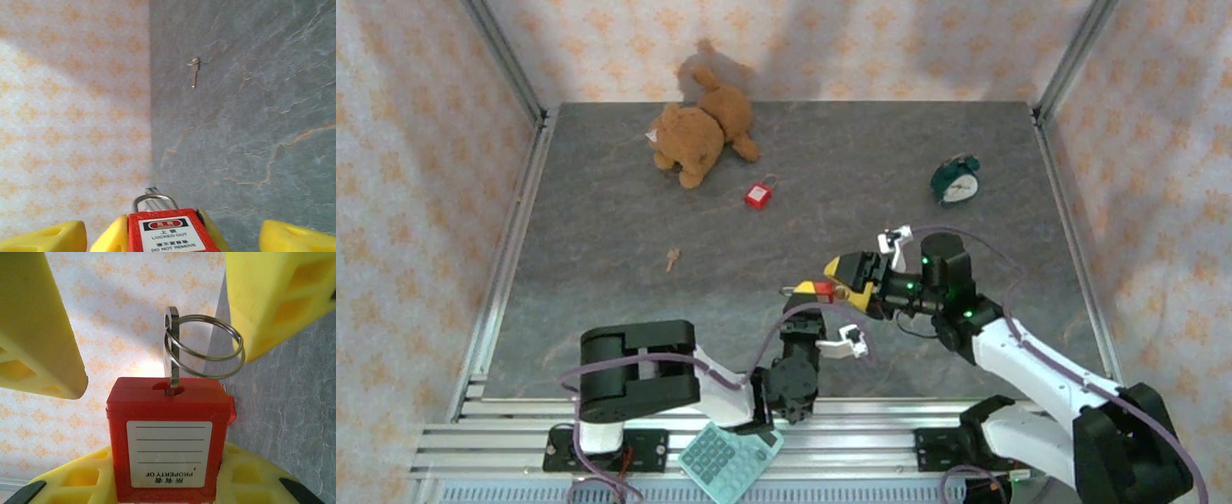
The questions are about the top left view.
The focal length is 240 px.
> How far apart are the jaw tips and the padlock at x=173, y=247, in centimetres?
1.3 cm
